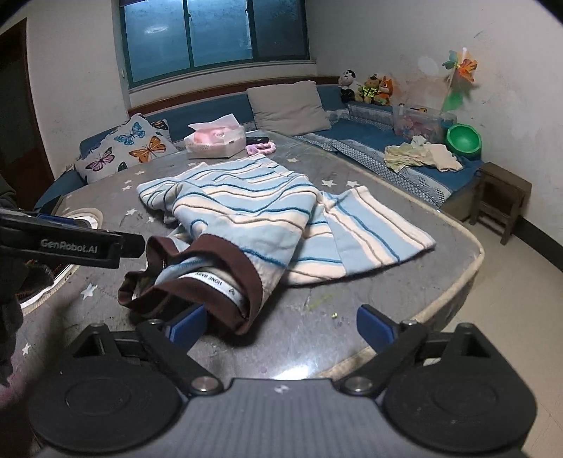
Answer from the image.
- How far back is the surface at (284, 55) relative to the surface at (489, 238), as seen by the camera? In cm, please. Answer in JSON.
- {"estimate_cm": 121.2}
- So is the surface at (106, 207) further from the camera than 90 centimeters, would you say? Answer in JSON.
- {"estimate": false}
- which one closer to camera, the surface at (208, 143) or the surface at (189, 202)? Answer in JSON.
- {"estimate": "surface at (189, 202)"}
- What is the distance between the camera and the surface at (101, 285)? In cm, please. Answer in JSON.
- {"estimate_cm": 25.0}
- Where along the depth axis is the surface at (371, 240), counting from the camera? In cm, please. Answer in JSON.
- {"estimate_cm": 26.1}
